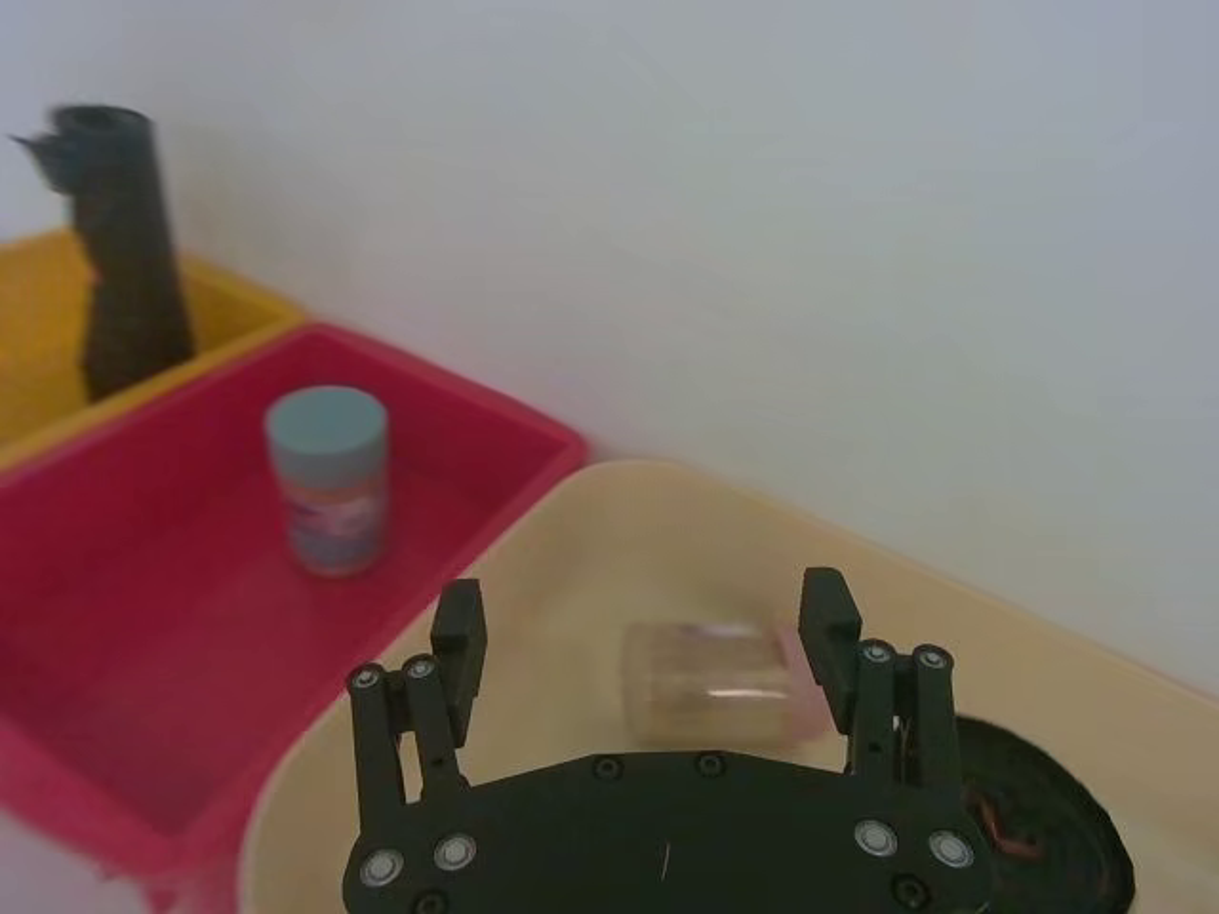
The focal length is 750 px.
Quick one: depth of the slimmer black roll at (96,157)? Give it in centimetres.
32.5
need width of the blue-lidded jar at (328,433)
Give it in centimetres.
4.5
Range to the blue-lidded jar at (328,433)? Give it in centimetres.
31.4
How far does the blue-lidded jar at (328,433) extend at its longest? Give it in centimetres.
8.8
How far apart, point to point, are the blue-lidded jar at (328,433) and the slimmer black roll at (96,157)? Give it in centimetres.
16.2
